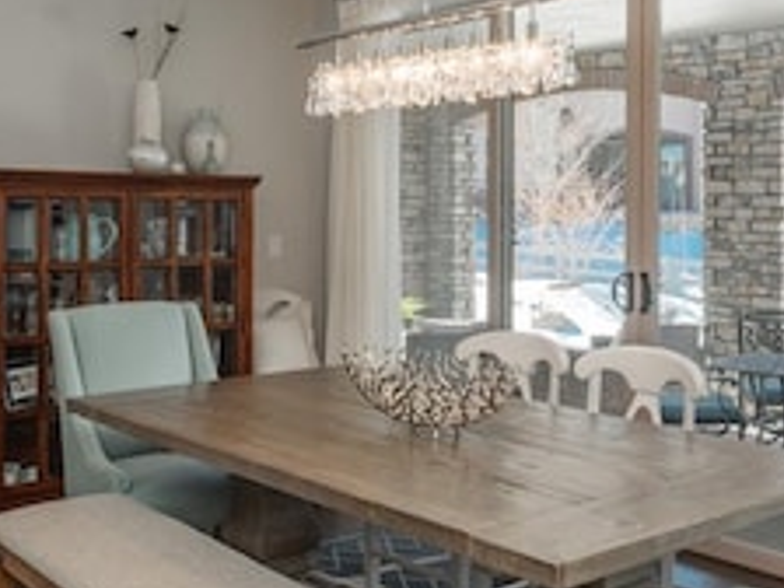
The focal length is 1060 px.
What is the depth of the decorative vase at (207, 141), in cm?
494.5
